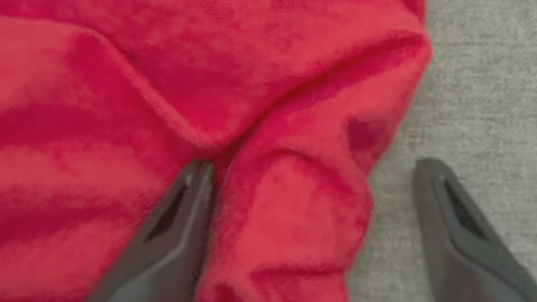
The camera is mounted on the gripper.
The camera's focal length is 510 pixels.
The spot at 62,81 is 0.016 meters above the table.
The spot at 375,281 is 0.000 meters above the table.
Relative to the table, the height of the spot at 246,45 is 0.018 meters.
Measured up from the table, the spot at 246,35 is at 0.019 meters.
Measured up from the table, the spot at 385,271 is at 0.000 meters.
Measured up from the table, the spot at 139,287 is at 0.017 meters.
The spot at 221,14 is 0.021 meters above the table.
